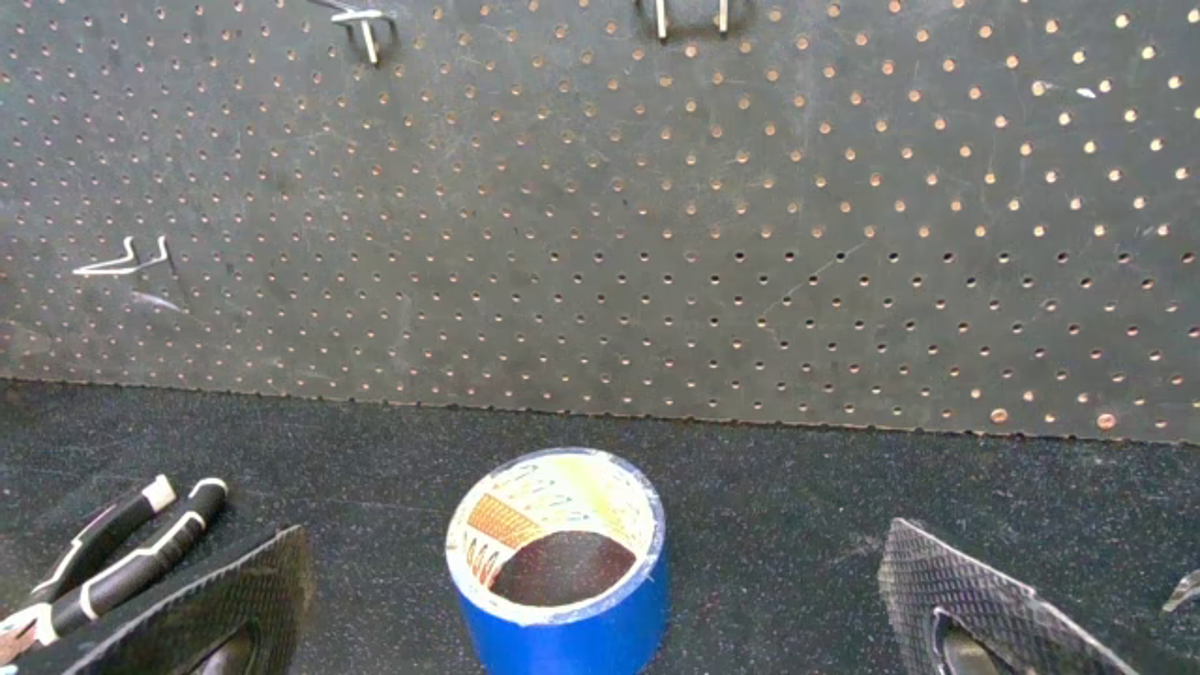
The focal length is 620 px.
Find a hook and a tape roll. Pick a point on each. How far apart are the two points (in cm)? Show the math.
Hook: pixel (102, 269), depth ~ 43.1 cm
Tape roll: pixel (555, 537), depth ~ 30.8 cm
Difference across the image ~ 36.2 cm
Depth difference = 43.1 - 30.8 = 12.3 cm
Total distance = sqrt(difference across the image**2 + depth difference**2) = sqrt(36.2**2 + 12.3**2) = 38.2 cm
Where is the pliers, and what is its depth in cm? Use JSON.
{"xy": [68, 600], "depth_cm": 29.1}
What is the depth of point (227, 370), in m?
0.45
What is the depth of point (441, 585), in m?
0.29
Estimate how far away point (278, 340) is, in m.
0.42
